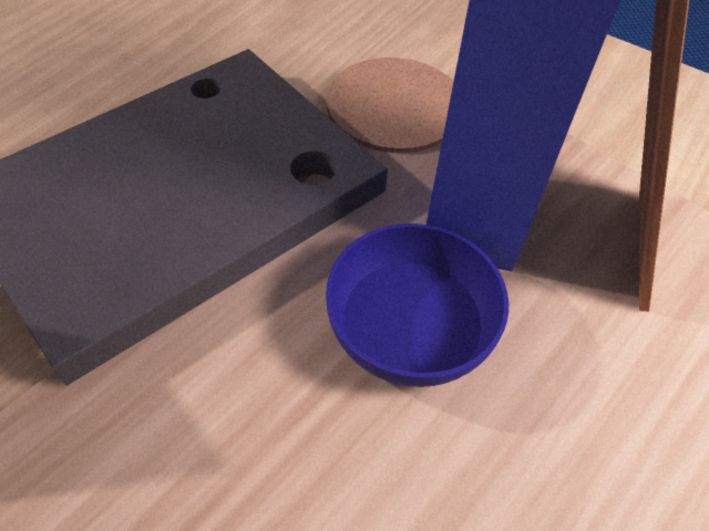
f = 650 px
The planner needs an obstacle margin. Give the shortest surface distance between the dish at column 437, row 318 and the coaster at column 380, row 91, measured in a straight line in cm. 8
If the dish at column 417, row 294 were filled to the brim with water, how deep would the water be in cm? 2
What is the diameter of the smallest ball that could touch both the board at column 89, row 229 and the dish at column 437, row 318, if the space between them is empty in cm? 3
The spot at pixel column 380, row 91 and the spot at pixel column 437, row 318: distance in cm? 17
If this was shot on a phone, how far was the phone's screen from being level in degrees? 36
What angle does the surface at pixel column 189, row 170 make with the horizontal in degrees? 0
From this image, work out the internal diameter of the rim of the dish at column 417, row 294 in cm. 8
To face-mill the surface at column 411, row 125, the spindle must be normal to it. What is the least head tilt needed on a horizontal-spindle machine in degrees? 90
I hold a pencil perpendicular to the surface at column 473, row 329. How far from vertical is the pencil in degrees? 0
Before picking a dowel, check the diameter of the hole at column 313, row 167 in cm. 3
